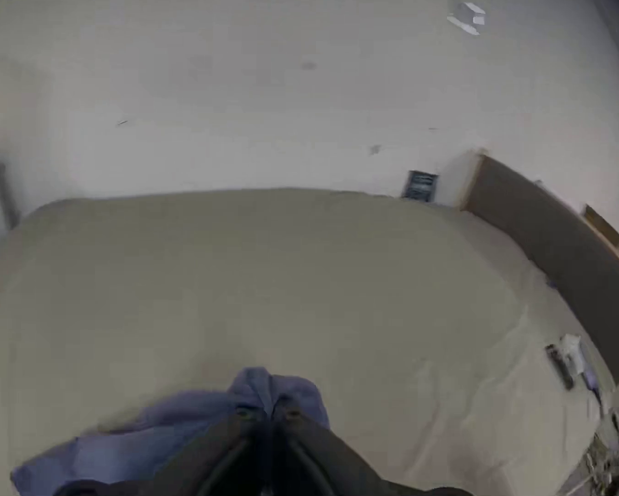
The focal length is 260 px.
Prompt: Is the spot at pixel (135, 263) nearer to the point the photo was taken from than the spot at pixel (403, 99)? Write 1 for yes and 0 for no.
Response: 1

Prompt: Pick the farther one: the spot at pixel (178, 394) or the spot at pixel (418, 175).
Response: the spot at pixel (418, 175)

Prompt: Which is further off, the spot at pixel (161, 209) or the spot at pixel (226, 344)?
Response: the spot at pixel (161, 209)

